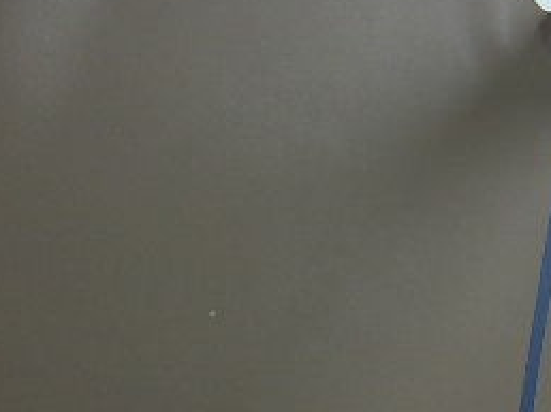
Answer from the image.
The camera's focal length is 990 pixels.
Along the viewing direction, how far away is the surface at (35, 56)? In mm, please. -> 478 millimetres
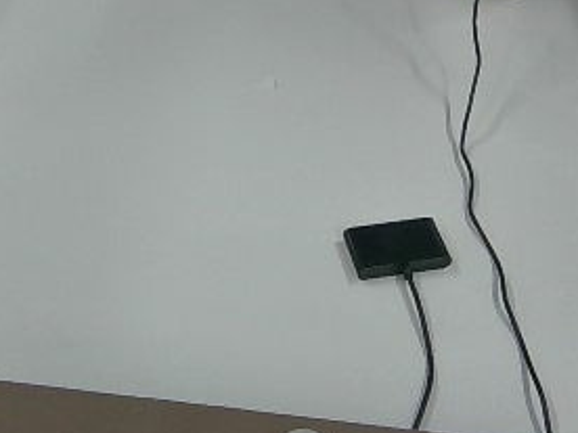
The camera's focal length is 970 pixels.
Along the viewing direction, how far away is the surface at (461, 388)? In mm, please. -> 681 millimetres
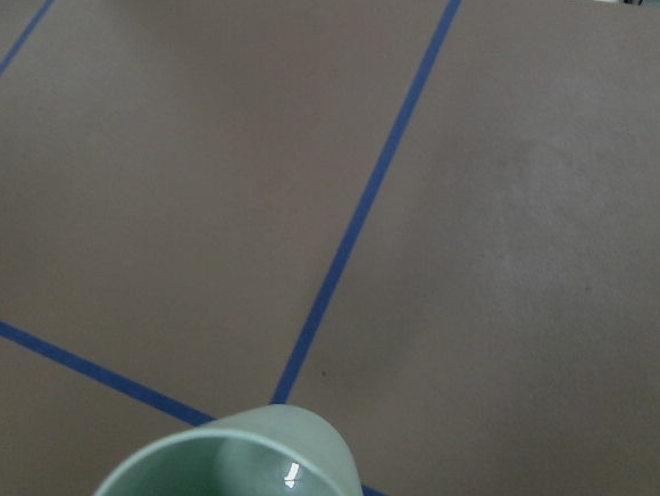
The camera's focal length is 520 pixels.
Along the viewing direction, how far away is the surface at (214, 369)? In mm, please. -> 354 millimetres
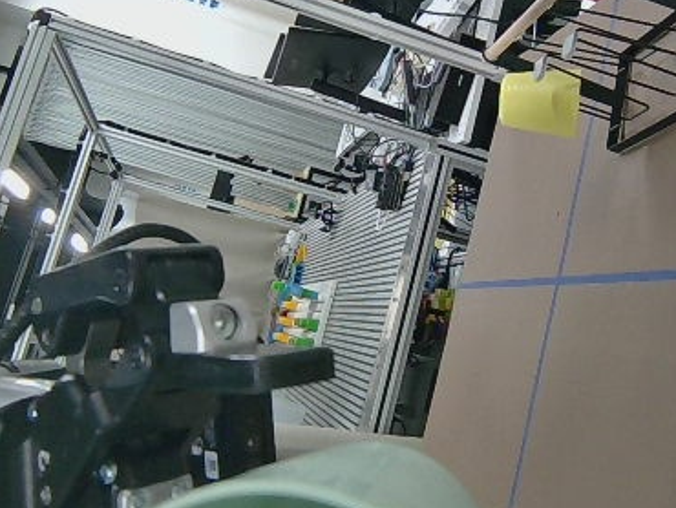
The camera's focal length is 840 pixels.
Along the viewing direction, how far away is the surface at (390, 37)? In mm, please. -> 1404 millimetres
